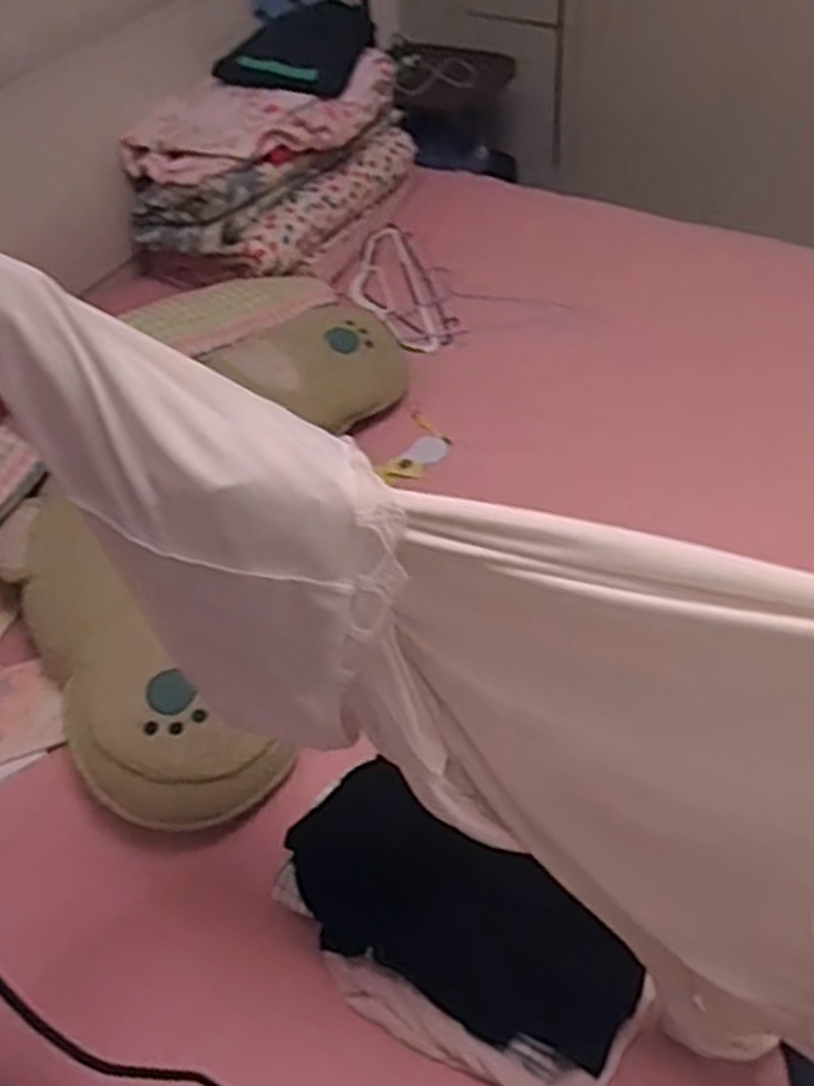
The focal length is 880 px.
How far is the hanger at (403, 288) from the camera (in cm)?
166.6
